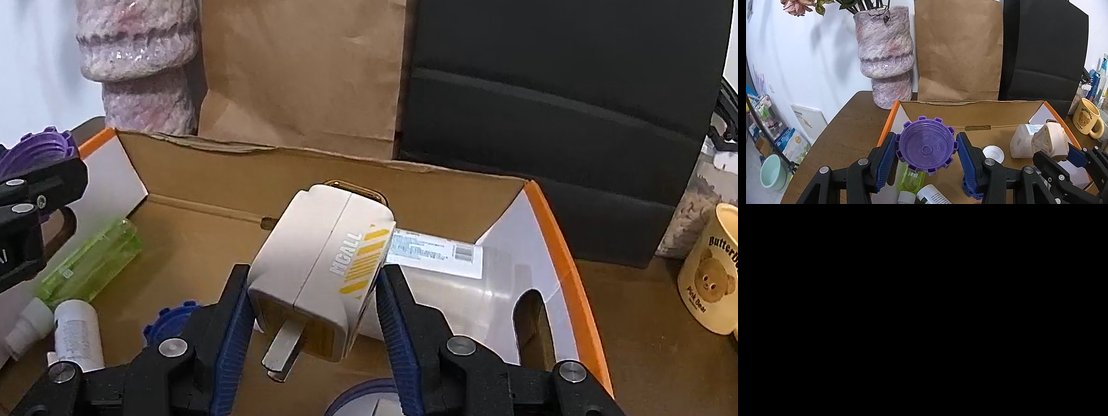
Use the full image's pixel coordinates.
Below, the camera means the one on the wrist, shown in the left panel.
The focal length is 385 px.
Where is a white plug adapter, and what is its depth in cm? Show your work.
Location: (323, 250)
Edge pixels: (253, 261), (370, 301)
Apparent size = sqrt((370 - 253)**2 + (301 - 261)**2) = 124 px
Physical size ~ 3.4 cm
Distance = focal length * physical size / apparent size = 385 * 3.4 / 124 = 10.6 cm
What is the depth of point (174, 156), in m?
0.29
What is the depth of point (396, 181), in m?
0.26
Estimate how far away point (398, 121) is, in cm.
31.6
